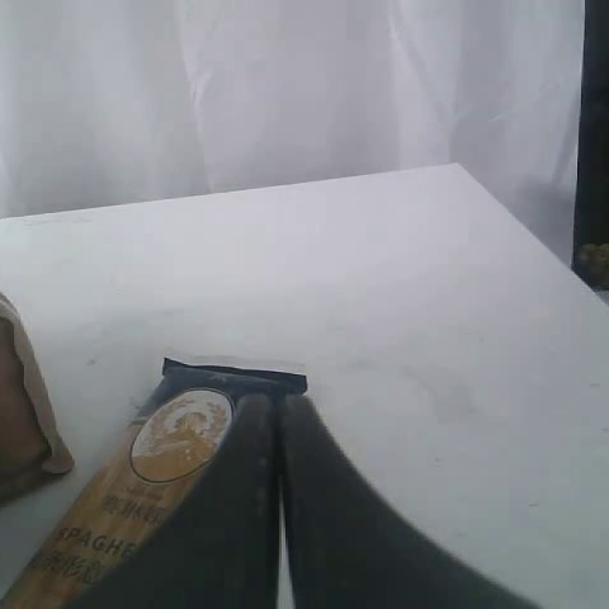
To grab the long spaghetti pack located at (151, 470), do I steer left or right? left
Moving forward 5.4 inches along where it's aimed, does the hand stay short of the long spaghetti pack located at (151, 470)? Yes
